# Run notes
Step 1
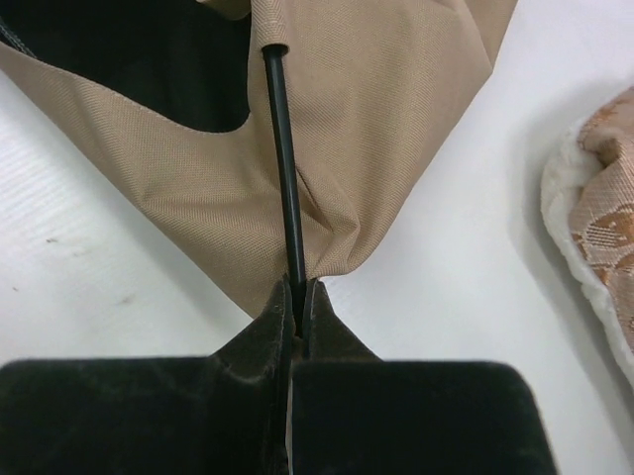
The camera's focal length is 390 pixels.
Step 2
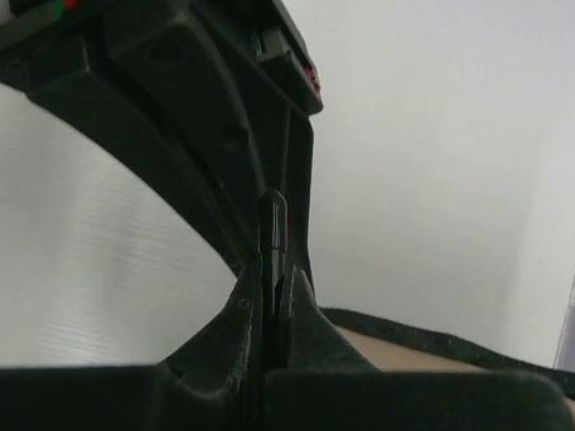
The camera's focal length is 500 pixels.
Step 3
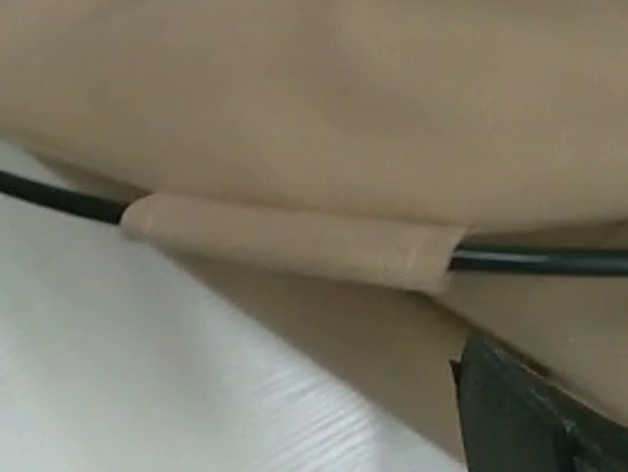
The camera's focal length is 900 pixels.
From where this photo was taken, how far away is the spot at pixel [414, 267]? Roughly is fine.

approximately 188 mm

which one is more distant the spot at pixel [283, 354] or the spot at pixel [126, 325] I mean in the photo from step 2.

the spot at pixel [126, 325]

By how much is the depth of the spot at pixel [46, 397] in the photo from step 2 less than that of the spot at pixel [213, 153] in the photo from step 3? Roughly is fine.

180 mm

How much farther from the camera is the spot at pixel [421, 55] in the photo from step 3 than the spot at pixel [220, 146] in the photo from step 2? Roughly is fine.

56 mm

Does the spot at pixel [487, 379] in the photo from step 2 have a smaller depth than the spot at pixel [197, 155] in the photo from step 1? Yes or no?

yes

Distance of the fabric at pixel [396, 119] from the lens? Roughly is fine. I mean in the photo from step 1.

approximately 190 mm

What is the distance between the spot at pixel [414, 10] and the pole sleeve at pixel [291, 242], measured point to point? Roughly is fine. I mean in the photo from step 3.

approximately 58 mm

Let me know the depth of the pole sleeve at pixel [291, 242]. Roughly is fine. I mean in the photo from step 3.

approximately 196 mm

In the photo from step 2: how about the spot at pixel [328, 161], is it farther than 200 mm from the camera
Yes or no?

yes

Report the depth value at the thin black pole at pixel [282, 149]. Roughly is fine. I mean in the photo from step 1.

approximately 145 mm

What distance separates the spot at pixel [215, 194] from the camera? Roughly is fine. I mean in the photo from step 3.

approximately 212 mm

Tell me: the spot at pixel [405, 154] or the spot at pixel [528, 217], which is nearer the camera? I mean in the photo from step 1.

the spot at pixel [405, 154]

